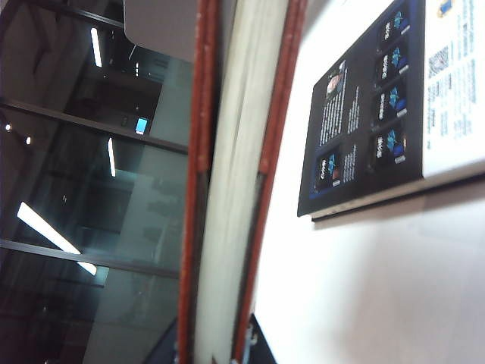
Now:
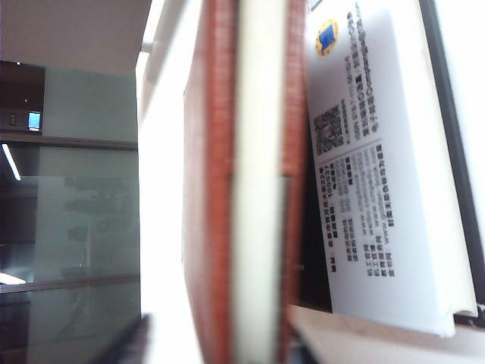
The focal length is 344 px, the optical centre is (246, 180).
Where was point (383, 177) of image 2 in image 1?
[473, 76]
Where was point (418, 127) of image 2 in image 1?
out of view
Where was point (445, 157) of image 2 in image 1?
out of view
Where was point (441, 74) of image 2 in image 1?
out of view
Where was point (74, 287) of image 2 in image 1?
[140, 279]
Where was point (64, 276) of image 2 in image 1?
[134, 267]
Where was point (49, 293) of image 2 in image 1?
[118, 279]
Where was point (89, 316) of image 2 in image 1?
[145, 310]
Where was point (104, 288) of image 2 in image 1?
[165, 288]
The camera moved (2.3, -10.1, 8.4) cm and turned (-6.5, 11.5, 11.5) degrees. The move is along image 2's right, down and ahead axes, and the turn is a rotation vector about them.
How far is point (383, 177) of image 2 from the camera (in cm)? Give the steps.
Same point in image 1: (473, 76)
Lens distortion: small
Without the rotation = (473, 76) rotated by (6.5, -11.5, -11.5) degrees = (366, 9)
Disparity in y = 9 - 177 = -168 px
Pixels from centre = 9 - 180 = -171 px
Depth = (focal length * move down - pixels from centre * move ahead) / disparity = (344 * (-10.1) - (-171) * 8.4) / (-168) = (-3474.4 - (-1436.4)) / (-168) = -2038 / (-168) = 12.1 cm
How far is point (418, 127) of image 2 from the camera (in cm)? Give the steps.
Same point in image 1: out of view, so can't triangulate
Estimated depth ~ 11.4 cm
